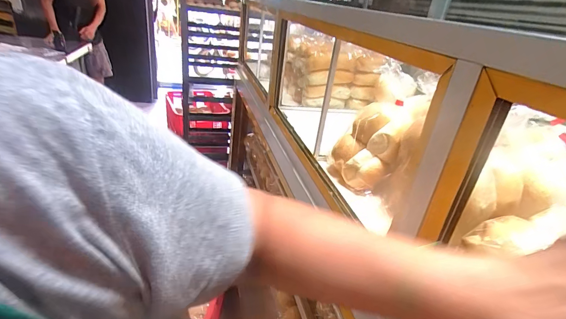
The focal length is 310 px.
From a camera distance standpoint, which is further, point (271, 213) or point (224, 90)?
point (224, 90)

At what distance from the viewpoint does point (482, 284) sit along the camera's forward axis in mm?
185

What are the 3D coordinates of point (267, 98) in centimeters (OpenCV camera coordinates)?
(-4.4, -17.4, 88.9)

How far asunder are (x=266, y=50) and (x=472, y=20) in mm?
986

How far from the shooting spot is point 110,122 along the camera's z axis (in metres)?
0.156

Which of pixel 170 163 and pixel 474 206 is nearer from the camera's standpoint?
pixel 170 163

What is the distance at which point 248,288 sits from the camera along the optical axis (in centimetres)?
112.2

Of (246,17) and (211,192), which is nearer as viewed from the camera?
(211,192)

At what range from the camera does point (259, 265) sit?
0.287m

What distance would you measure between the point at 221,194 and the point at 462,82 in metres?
0.214

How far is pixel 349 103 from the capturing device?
0.933 m

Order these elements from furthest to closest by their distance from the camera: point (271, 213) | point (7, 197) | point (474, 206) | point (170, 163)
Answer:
point (474, 206)
point (271, 213)
point (170, 163)
point (7, 197)

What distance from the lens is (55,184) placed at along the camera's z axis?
136mm

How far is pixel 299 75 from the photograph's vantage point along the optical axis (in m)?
0.928

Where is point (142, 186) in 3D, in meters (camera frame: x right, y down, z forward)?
(-0.075, 0.014, 0.166)

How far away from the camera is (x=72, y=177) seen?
14.1 cm

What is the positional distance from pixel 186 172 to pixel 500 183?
332 millimetres

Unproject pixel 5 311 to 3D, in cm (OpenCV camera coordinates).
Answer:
(-11.1, 6.0, 12.4)

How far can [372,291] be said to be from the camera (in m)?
0.222

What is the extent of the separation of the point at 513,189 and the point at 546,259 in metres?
0.199

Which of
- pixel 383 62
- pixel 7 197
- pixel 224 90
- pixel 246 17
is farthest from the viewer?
pixel 224 90

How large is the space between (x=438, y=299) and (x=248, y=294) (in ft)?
3.381
